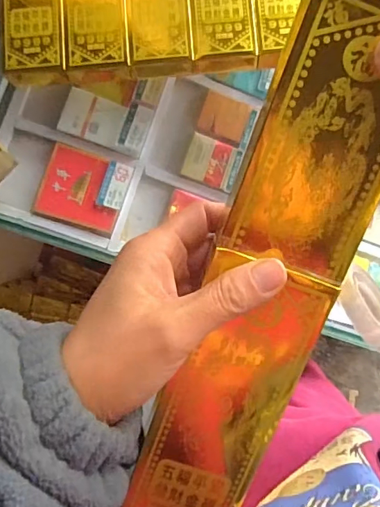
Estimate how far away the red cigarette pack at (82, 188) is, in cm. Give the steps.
Edge pixels: (44, 171), (125, 199)
True size ≈ 9.6 cm
Size in the image = sqrt((125 - 44)^2 + (199 - 171)^2) = 86 px
Focal length ≈ 460 px
Depth = focal length * true size / size in the image = 460 * 9.6 / 86 = 51.3 cm
